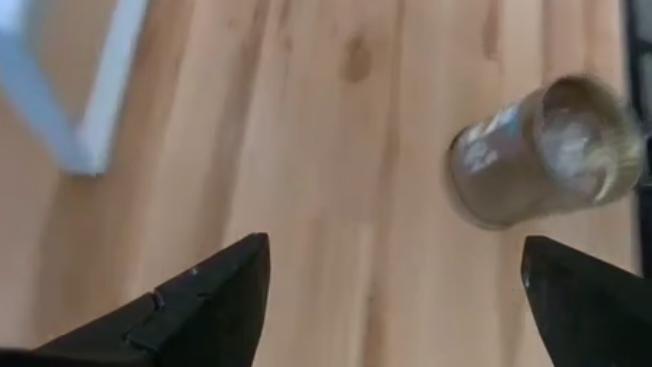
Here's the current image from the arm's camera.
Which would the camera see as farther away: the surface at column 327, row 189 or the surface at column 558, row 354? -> the surface at column 327, row 189
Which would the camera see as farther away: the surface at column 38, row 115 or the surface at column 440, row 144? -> the surface at column 440, row 144
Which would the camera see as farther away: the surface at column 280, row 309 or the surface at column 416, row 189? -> the surface at column 416, row 189
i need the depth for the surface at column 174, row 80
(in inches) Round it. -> 11 inches
